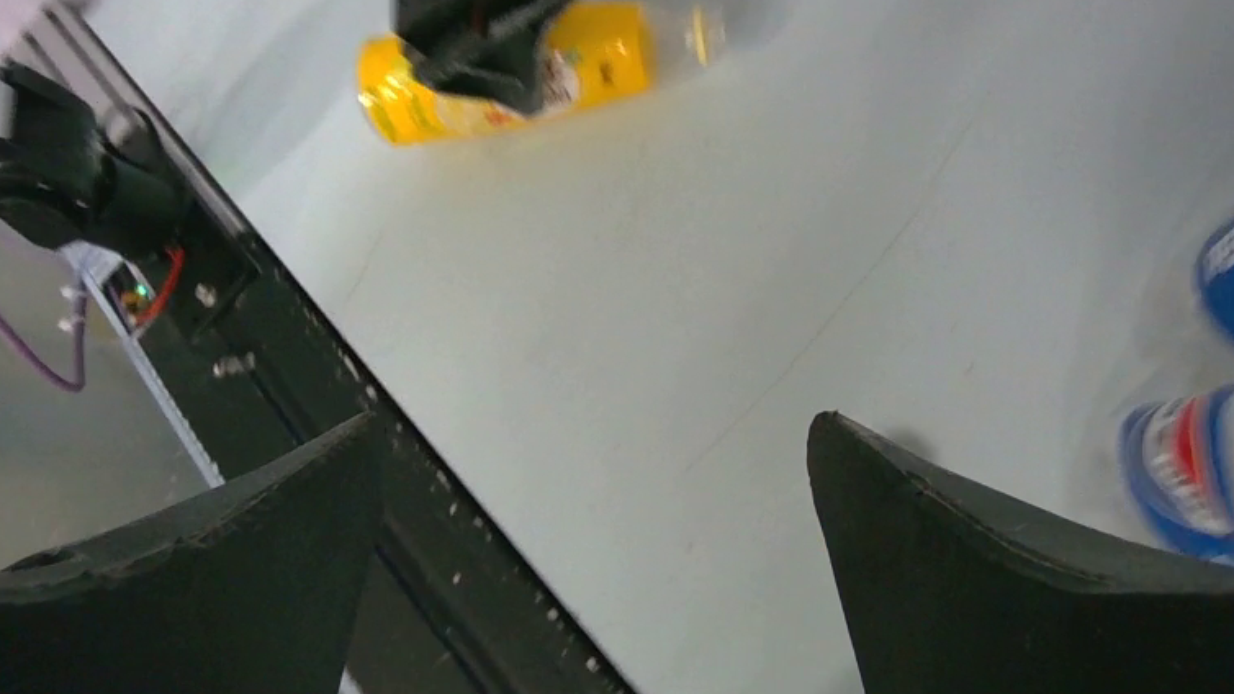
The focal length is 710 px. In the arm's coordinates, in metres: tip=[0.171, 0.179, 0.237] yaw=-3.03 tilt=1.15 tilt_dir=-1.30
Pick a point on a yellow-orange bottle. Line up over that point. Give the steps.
Yellow-orange bottle: pixel (616, 48)
Spot straight below the gripper: (751, 473)
Offset right in the image ~ -0.054 m
Offset up in the image ~ 0.229 m
Image right, in the arm's axes = (cos(yaw), sin(yaw)) = (cos(-3.03), sin(-3.03)) = (-0.994, -0.111)
Image up, in the arm's axes = (-sin(yaw), cos(yaw)) = (0.111, -0.994)
Move = offset right * image right + offset up * image up = -0.054 * (-0.994, -0.111) + 0.229 * (0.111, -0.994) = (0.079, -0.222) m
New position = tip + move = (0.171, 0.179) + (0.079, -0.222) = (0.250, -0.043) m
Length of the move = sqrt(0.079**2 + (-0.222)**2) = 0.236 m
Lined up before the move (within 0.02 m)? 0.236 >= 0.02, so no
